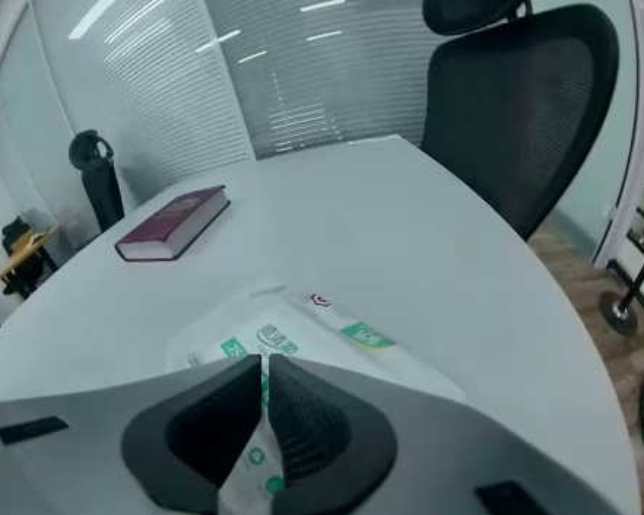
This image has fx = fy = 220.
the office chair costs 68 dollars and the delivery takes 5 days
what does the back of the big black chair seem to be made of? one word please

mesh

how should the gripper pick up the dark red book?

grip it firmly across the spine and keep it closed

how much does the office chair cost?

the office chair costs 68 dollars.

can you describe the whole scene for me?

it's an office-type room with a white table in the middle, holding a dark red book and a white and green soft package. black chairs stand around it, and there are glass panels with blinds behind. the gripper's dark fingers are at the bottom of the view.

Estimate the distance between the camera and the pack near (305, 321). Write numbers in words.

Fifteen centimetres.

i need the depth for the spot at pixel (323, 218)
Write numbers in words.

Thirty-three centimetres.

